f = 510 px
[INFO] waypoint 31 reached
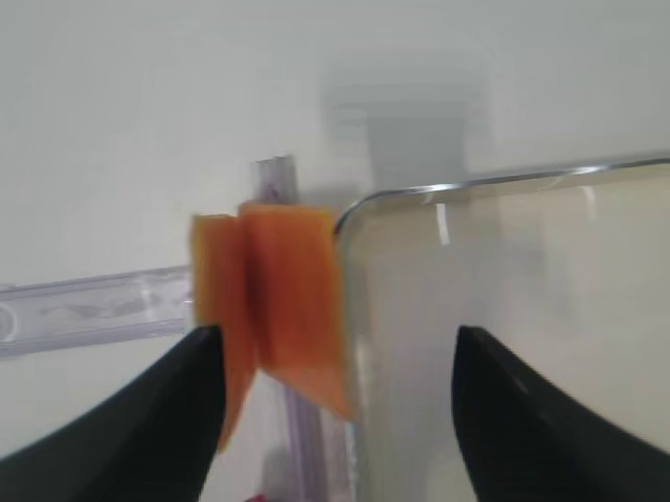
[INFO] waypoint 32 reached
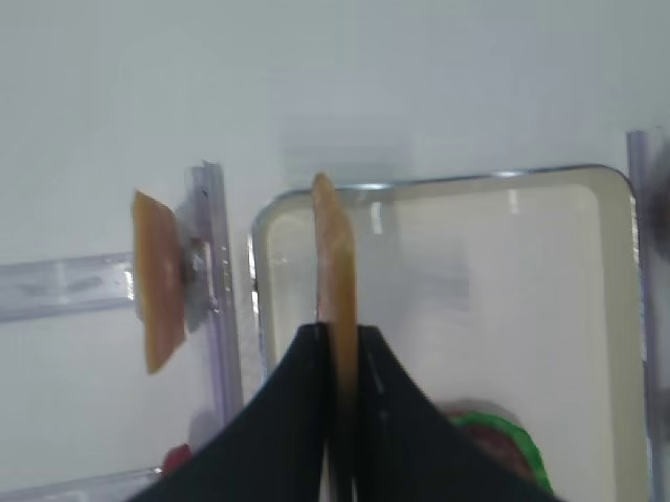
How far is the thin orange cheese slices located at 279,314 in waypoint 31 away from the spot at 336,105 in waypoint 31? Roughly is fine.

~11cm

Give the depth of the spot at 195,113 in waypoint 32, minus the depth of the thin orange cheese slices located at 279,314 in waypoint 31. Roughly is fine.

10cm

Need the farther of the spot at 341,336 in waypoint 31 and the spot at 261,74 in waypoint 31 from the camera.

the spot at 261,74 in waypoint 31

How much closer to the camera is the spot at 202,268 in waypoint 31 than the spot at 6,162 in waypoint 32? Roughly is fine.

12cm

